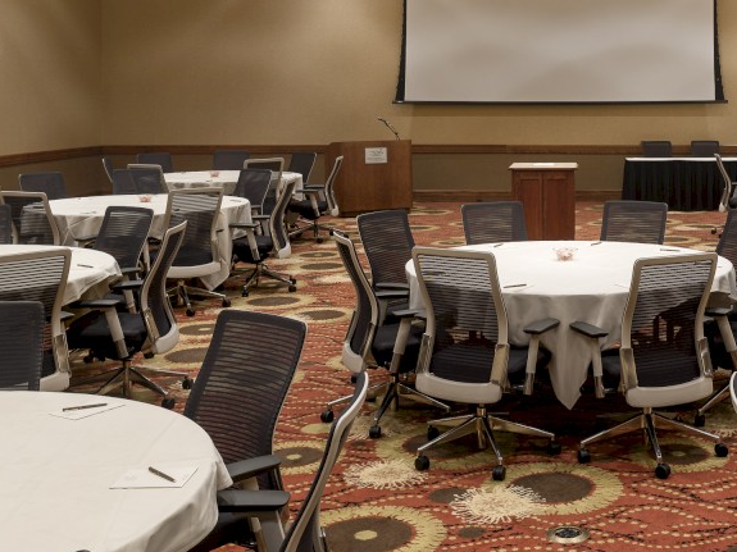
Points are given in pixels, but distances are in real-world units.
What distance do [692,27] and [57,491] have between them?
48.8 ft

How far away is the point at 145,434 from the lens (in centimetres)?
299

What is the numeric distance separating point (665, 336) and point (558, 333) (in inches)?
19.2

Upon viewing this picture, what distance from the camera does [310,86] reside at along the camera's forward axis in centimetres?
1687

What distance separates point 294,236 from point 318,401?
7163 millimetres

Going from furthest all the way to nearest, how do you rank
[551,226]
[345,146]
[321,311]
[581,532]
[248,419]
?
[345,146], [551,226], [321,311], [581,532], [248,419]

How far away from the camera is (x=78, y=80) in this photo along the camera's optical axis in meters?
16.6

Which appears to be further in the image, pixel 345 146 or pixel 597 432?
pixel 345 146

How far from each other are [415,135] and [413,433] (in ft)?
38.1

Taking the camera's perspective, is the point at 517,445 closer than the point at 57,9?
Yes

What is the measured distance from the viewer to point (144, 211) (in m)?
7.16

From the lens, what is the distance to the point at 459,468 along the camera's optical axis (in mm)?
4983

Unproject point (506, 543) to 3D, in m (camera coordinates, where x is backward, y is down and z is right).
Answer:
(-4.10, 1.00, 0.52)

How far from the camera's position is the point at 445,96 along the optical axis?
1648 cm

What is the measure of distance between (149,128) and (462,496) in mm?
13647

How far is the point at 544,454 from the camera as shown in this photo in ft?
16.8

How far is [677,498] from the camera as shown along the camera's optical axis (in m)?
4.45

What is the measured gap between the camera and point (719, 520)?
4.19m

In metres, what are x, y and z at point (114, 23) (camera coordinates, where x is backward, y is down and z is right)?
(-17.23, -3.83, -3.79)

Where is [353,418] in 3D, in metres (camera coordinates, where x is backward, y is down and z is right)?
(-2.51, 0.32, -0.03)

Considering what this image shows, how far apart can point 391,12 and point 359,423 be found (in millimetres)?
11808

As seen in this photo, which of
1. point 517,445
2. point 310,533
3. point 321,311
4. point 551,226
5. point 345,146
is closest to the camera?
point 310,533

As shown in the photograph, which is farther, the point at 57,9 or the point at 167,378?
the point at 57,9
